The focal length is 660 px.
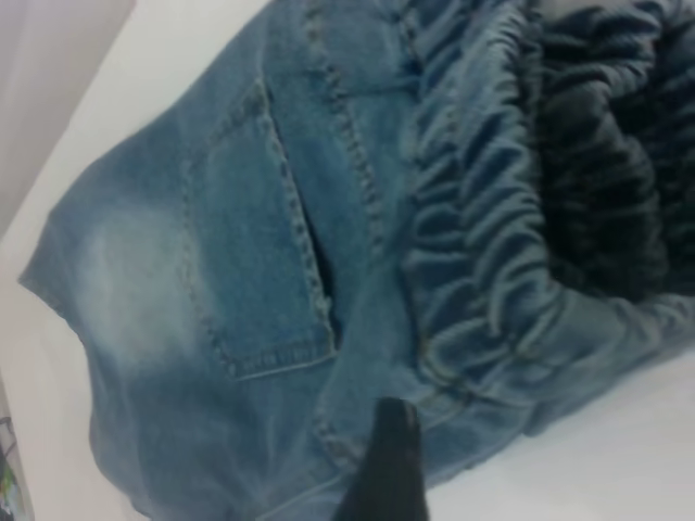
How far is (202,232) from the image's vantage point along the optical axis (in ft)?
1.19

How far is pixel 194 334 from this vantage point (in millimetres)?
391

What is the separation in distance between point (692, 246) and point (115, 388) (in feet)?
1.40

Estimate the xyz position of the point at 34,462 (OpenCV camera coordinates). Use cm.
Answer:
(-41.9, 26.8, 91.0)

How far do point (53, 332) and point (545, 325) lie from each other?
696 mm

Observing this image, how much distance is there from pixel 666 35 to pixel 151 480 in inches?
16.90

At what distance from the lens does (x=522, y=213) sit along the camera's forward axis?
14.5 centimetres

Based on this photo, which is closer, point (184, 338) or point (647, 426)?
point (647, 426)

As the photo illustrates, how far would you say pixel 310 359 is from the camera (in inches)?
11.84

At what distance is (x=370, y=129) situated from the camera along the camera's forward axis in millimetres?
249

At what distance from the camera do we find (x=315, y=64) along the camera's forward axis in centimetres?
25.9

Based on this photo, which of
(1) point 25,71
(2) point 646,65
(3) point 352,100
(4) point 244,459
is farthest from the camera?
(1) point 25,71

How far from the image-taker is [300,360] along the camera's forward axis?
12.09 inches

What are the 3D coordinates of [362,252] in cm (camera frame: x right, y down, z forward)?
(0.8, -0.6, 26.2)

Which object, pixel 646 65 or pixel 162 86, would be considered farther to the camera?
pixel 162 86

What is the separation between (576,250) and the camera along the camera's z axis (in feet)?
0.60

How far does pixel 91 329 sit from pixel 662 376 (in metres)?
0.44

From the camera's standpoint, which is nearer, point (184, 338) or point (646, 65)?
point (646, 65)

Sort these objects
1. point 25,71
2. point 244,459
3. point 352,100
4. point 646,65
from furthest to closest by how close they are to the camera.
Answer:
1. point 25,71
2. point 244,459
3. point 352,100
4. point 646,65

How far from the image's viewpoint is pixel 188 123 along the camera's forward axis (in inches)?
14.32

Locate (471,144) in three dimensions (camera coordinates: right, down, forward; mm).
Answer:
(31, -29, 157)

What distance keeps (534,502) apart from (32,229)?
0.70 metres

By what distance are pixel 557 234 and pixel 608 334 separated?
54 millimetres
